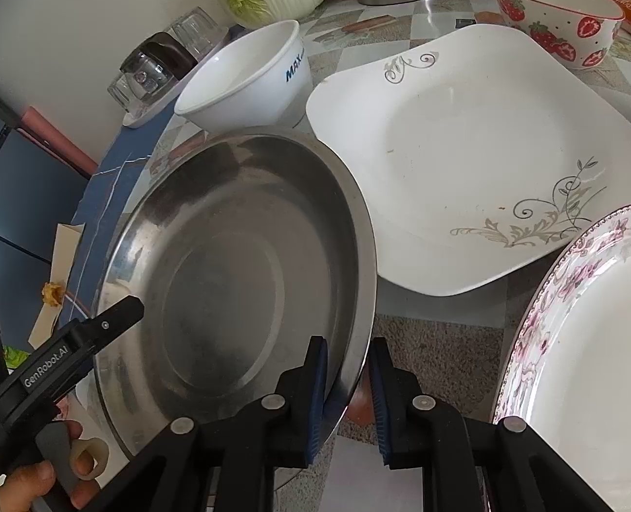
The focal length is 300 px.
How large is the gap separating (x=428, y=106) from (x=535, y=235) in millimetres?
110

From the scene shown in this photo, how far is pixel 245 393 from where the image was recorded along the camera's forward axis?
0.142m

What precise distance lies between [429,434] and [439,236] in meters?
0.086

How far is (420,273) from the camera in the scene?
0.347 feet

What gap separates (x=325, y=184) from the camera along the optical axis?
14.3 centimetres

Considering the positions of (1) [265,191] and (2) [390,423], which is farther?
(1) [265,191]

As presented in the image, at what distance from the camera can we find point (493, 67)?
143 millimetres

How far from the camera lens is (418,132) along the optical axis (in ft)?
0.518

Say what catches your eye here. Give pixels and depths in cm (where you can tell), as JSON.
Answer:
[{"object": "white square plate", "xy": [480, 161], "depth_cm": 13.4}, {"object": "white bowl", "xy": [246, 79]}, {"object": "strawberry bowl", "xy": [558, 21]}, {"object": "large steel basin", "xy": [242, 273], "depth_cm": 17.4}]

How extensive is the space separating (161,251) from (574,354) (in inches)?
10.45

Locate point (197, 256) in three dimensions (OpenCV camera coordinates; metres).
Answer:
(-0.083, 0.000, 0.199)

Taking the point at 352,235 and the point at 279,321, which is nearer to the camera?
the point at 352,235

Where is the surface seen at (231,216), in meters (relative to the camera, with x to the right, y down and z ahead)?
(-0.057, -0.027, 0.196)

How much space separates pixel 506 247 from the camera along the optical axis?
3.90 inches

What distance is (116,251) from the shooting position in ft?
0.674

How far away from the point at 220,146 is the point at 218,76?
104mm

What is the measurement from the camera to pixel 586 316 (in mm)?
83

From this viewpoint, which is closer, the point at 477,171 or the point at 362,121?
the point at 477,171
